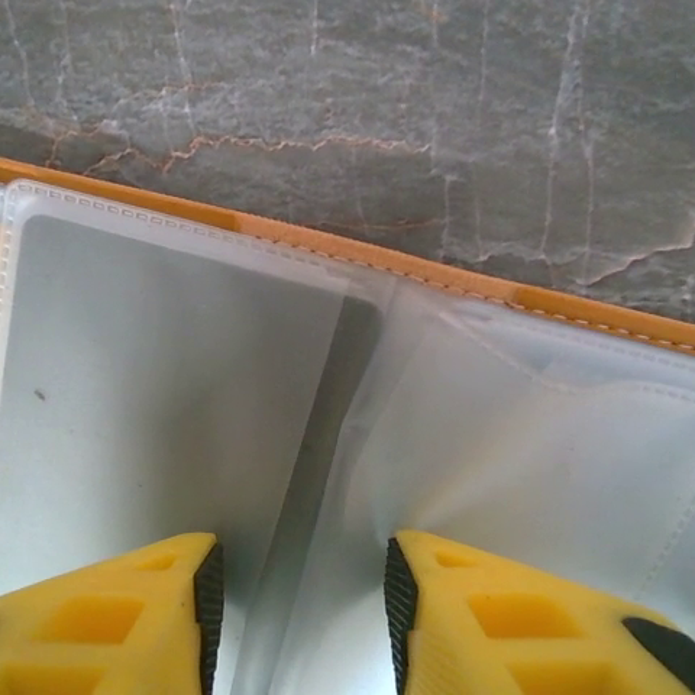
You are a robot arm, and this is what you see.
Q1. to point at the card at (154, 420) how must the gripper move in left right and up down
Answer in cm.
A1. left: 2.5 cm / up: 2.0 cm

Q2. how far in front of the tool tip is the card at (154, 420), along the approach
Answer in cm.
A2. approx. 1.0 cm

